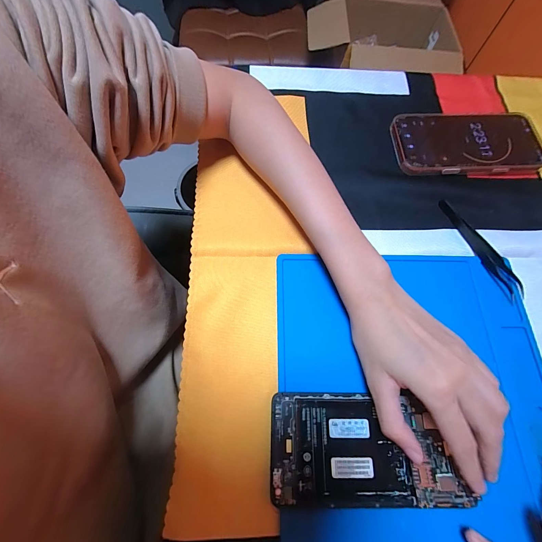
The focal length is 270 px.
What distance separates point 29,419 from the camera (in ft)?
0.62

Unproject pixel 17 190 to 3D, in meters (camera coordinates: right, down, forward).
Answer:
(-0.167, -0.053, 0.181)

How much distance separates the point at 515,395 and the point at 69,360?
365mm

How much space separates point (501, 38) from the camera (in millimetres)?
932

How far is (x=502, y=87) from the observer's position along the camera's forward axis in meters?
0.37

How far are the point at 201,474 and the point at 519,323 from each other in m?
0.30

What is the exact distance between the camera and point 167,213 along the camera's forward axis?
47.2cm

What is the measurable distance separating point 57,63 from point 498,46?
1.37 metres

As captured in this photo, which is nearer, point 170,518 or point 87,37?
point 87,37

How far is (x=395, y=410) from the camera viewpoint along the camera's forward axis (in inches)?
7.59

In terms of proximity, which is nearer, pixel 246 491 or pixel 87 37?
pixel 87 37

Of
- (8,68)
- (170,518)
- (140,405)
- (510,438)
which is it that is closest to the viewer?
(8,68)

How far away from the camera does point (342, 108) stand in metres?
0.34

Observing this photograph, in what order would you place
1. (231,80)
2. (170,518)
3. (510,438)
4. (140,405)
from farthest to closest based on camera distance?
(140,405)
(231,80)
(510,438)
(170,518)

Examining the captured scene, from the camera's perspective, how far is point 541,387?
0.23 metres

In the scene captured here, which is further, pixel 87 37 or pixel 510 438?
pixel 510 438

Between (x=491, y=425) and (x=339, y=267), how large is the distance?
0.470 feet

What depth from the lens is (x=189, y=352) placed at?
9.11 inches

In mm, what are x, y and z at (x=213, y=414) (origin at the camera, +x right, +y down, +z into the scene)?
(-45, 112, 214)

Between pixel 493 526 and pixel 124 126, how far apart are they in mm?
386

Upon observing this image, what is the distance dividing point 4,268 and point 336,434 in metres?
0.26

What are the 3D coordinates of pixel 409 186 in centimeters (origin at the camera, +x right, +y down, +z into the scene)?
(15.1, -9.2, 29.9)

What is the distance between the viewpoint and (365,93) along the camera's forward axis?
355 mm
